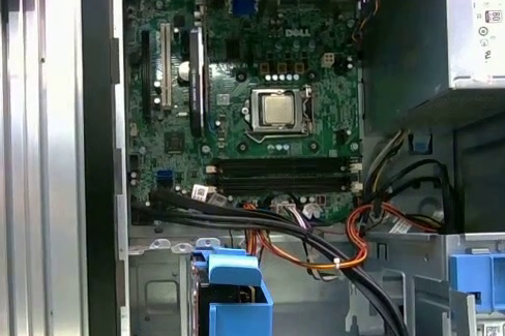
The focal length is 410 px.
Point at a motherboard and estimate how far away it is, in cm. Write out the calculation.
Location: (244, 86)
Edges: (241, 1), (245, 201)
Apparent size = sqrt((245 - 241)**2 + (201 - 1)**2) = 200 px
Physical size ~ 20.6 cm
Depth = focal length * physical size / apparent size = 410 * 20.6 / 200 = 42.2 cm
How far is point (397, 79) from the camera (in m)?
0.365
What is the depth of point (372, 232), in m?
0.397
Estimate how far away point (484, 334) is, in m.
0.286
